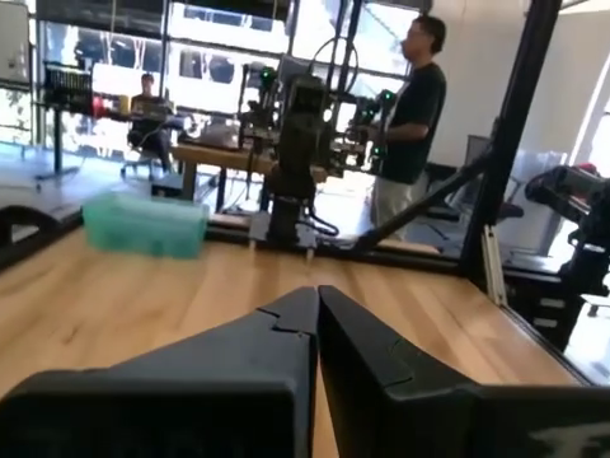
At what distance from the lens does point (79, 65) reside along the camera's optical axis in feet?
13.449

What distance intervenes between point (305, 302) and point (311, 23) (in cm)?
473.0

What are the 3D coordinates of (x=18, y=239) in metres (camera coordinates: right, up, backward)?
(-0.413, -0.015, -0.562)

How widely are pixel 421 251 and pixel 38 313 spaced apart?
0.682 meters

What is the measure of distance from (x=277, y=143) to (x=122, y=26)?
14.681 ft

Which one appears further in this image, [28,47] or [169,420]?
[28,47]

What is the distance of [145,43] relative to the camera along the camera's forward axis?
4.211 metres

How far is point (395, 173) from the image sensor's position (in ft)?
7.976

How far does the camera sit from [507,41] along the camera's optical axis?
4.227 metres

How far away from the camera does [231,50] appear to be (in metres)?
4.330

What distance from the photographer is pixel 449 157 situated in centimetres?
452.4

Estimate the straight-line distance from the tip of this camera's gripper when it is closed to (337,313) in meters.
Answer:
0.024

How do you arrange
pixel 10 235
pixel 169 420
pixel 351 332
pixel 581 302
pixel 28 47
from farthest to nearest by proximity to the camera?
pixel 28 47, pixel 581 302, pixel 10 235, pixel 351 332, pixel 169 420

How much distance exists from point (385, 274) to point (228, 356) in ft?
2.330

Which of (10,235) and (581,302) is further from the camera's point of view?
(581,302)

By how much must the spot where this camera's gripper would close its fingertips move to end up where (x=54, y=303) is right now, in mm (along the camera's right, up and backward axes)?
(-294, -66, -346)

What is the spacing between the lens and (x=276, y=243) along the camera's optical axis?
0.756 m

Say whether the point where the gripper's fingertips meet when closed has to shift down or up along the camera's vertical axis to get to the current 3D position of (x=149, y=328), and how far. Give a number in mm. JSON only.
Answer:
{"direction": "down", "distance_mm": 91}

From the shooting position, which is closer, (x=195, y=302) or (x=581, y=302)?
(x=195, y=302)

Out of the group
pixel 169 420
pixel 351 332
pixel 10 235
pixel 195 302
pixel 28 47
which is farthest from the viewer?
pixel 28 47

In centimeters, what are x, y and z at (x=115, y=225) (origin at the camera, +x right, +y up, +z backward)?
(-29.9, 0.5, -62.7)

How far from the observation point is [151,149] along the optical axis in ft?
13.821

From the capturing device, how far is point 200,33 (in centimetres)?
426.5

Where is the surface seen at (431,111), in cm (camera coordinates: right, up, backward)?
(70.4, 65.8, -235.9)

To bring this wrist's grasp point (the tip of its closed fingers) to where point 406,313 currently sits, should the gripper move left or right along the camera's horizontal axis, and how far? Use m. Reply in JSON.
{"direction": "right", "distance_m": 0.142}

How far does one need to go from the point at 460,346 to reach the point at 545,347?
0.435ft

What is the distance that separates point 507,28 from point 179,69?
335.1 cm
